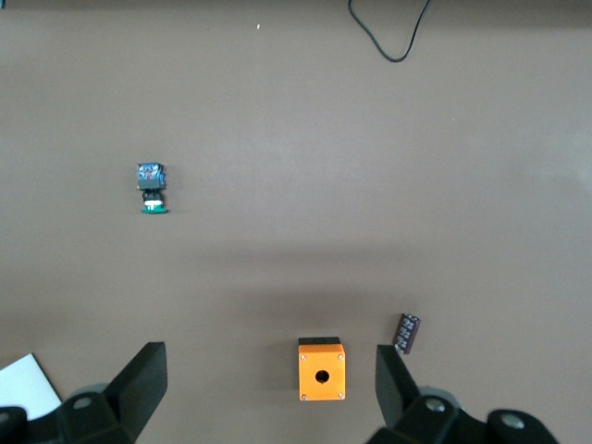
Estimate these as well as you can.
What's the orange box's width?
0.073 m.
